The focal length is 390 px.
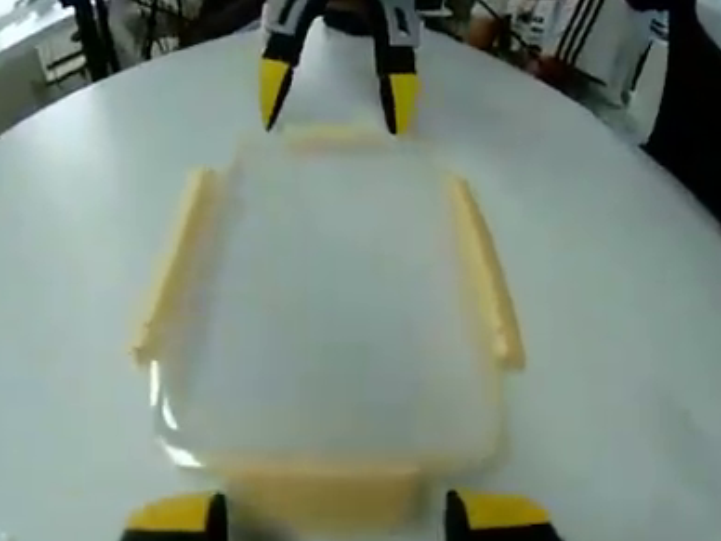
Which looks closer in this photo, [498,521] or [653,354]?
[498,521]

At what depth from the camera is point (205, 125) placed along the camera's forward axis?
275 millimetres

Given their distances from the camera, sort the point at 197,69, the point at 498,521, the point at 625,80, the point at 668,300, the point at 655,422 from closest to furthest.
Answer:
the point at 498,521
the point at 655,422
the point at 668,300
the point at 197,69
the point at 625,80

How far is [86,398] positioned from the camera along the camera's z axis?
13.5 cm

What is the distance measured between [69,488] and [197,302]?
4.15 inches

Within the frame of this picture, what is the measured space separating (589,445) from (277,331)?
0.150 m

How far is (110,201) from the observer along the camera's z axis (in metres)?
0.217

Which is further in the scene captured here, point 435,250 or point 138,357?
point 435,250

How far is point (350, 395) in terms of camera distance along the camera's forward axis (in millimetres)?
150

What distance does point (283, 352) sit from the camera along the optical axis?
0.159 m

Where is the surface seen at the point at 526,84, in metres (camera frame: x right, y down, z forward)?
(0.192, -0.217, 0.386)

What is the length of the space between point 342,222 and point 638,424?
0.620 feet

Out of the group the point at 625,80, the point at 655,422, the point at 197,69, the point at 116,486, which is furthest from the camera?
the point at 625,80

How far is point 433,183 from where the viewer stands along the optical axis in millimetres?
240

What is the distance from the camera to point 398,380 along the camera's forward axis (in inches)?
6.11

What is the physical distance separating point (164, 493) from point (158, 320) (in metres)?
0.080

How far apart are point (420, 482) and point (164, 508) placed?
0.091 m

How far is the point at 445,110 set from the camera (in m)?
0.310

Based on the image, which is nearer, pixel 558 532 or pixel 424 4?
pixel 558 532

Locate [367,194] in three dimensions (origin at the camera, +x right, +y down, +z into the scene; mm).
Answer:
(4, -45, 227)

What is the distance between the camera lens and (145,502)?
112 millimetres

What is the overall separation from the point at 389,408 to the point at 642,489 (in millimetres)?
131

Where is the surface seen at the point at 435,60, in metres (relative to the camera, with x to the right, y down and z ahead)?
(0.088, -0.241, 0.396)
